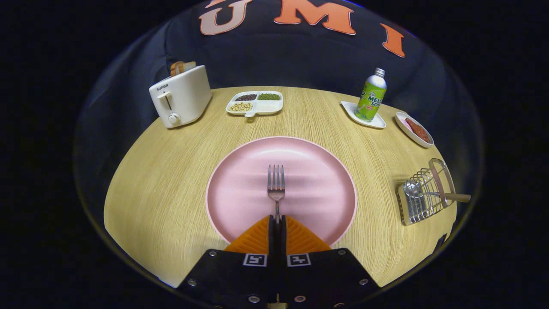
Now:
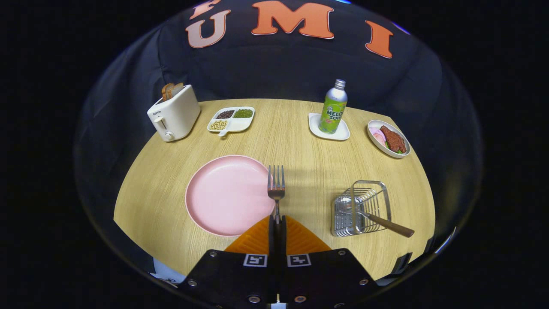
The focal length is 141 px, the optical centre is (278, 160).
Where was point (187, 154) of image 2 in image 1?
[199, 140]
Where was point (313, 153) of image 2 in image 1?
[361, 139]
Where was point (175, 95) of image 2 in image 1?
[187, 70]
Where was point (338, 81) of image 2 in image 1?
[378, 69]
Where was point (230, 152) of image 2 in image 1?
[265, 136]
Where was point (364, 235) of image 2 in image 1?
[424, 220]
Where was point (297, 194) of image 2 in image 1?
[364, 184]
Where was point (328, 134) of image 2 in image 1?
[367, 122]
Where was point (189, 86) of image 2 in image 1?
[202, 66]
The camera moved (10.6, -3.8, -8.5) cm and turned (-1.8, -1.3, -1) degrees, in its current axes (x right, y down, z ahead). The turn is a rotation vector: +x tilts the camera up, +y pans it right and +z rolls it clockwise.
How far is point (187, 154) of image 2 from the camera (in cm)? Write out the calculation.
Same point in image 1: (199, 140)
Lens distortion: too large to triangulate
Estimated depth: about 35.0 cm
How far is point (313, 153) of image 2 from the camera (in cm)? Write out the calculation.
Same point in image 1: (361, 139)
Lens distortion: too large to triangulate
Estimated depth: about 35.4 cm
